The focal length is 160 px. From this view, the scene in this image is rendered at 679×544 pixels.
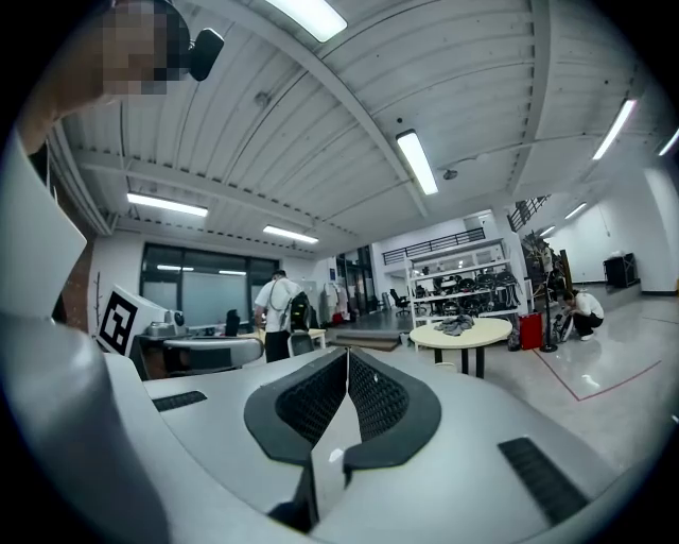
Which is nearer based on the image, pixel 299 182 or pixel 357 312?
pixel 299 182

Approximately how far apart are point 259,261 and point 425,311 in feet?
21.985

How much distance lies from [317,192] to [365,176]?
0.800m

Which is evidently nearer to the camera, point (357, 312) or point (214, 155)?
point (214, 155)

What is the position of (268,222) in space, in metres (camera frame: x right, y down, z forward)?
(-1.672, -1.047, 3.170)

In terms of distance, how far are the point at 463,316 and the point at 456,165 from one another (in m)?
2.161

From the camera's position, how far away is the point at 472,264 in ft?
22.437

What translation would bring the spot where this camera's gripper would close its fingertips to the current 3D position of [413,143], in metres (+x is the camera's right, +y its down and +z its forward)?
(0.642, -1.265, 1.114)

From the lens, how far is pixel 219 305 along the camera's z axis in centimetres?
331.3

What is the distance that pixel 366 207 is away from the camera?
302.5cm

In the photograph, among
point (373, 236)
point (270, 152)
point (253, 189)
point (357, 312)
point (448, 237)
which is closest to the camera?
point (270, 152)

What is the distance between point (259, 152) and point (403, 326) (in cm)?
468.7

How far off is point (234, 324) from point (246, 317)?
1.131 m

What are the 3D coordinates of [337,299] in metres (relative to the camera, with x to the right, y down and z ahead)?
(-0.314, 1.022, 5.776)

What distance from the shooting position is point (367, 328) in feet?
14.420

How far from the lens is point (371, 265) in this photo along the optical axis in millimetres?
8408

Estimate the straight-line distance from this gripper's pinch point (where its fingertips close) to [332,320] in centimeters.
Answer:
575.0

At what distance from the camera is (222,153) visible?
1.325 m

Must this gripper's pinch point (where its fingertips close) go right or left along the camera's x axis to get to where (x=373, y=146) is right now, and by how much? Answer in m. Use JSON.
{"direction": "right", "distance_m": 0.335}

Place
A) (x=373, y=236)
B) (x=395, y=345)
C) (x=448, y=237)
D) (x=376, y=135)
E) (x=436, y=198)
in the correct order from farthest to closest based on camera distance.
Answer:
(x=448, y=237) > (x=373, y=236) > (x=395, y=345) > (x=436, y=198) > (x=376, y=135)

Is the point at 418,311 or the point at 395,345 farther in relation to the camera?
the point at 418,311

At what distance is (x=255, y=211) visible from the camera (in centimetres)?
269.1

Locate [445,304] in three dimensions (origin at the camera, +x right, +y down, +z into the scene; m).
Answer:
(1.886, 0.637, 2.751)

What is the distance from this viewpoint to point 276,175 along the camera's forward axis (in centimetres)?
190.8

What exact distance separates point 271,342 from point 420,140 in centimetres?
286.3

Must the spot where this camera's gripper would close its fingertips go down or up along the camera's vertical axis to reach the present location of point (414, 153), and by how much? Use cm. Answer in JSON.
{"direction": "up", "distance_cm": 125.5}

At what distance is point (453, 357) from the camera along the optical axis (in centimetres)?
219.3
